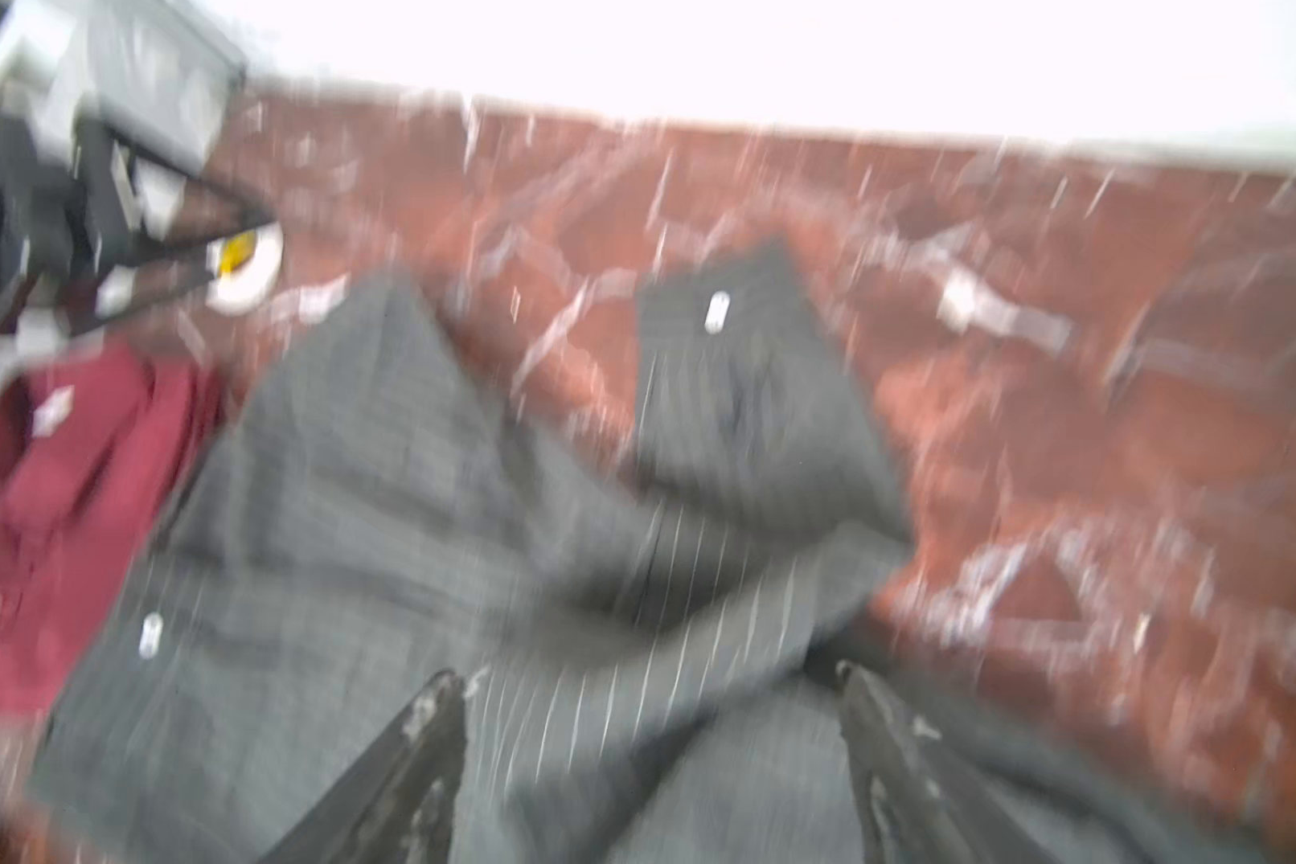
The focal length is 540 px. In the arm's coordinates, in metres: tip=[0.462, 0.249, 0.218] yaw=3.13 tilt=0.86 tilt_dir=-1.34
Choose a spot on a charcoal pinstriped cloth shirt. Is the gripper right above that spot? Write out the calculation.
Charcoal pinstriped cloth shirt: at (391, 537)
Where the gripper would land: (732, 643)
Gap right in the picture ≈ -0.219 m
Gap up in the picture ≈ 0.051 m
Picture right, in the arm's axes = (cos(yaw), sin(yaw)) = (cos(3.13), sin(3.13)) = (-1.000, 0.012)
Picture up, in the arm's axes = (-sin(yaw), cos(yaw)) = (-0.012, -1.000)
Move = gap right · picture right + gap up · picture up = -0.219 · (-1.000, 0.012) + 0.051 · (-0.012, -1.000) = (0.218, -0.054) m
New position = tip + move = (0.462, 0.249) + (0.218, -0.054) = (0.680, 0.195) m
Length of the move = √(0.218² + (-0.054)²) = 0.225 m
Lined up (within 0.02 m)? 0.225 ≥ 0.02, so no
